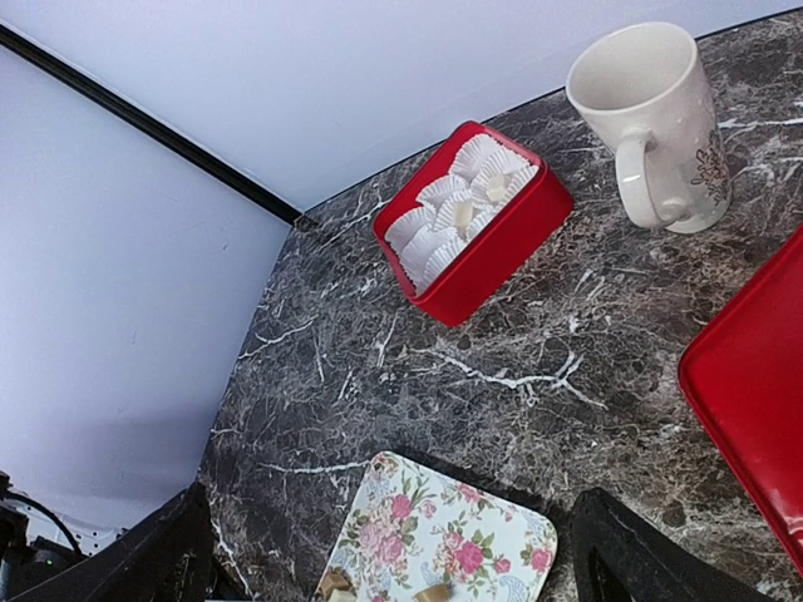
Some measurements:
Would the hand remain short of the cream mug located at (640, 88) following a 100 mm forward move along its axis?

Yes.

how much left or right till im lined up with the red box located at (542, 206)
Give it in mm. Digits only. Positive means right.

135

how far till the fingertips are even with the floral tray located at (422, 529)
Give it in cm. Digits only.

15.4

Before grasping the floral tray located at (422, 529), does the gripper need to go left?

No.

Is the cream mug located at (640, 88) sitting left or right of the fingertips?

right

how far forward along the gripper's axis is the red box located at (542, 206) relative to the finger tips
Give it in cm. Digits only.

30.3

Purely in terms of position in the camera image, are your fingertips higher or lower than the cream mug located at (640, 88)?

Lower.

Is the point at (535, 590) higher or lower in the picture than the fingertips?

Lower.

